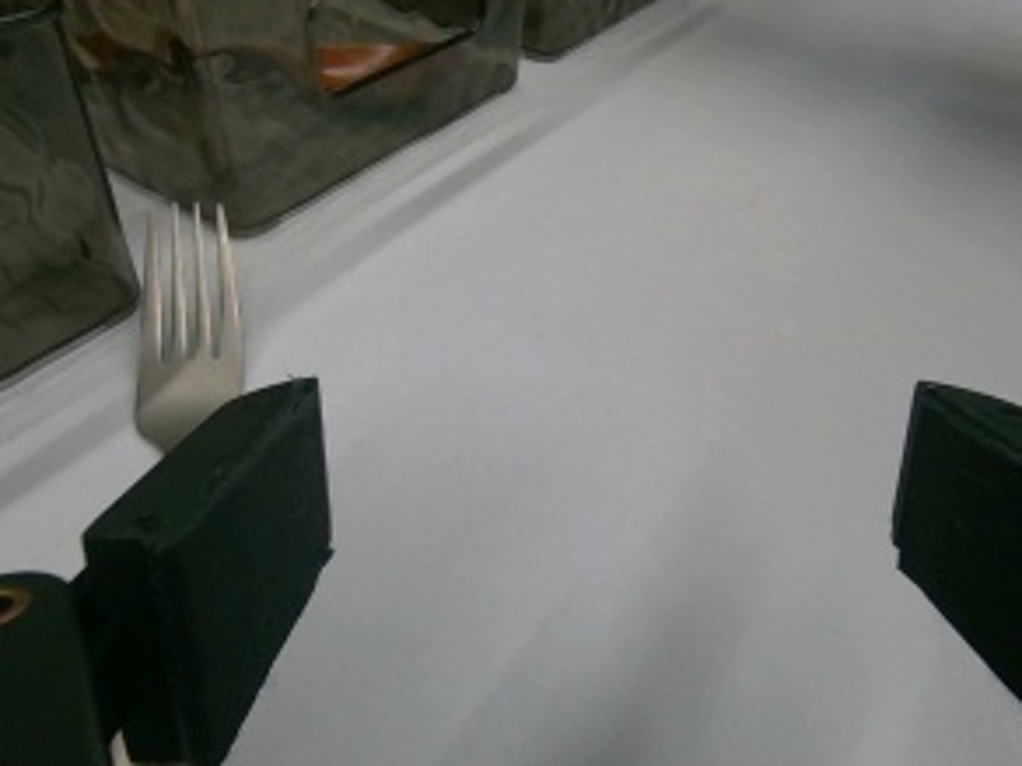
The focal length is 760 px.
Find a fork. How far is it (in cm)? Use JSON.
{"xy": [187, 330], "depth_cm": 19.5}
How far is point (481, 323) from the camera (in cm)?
21.4
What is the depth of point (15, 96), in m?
0.151
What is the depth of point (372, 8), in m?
0.229
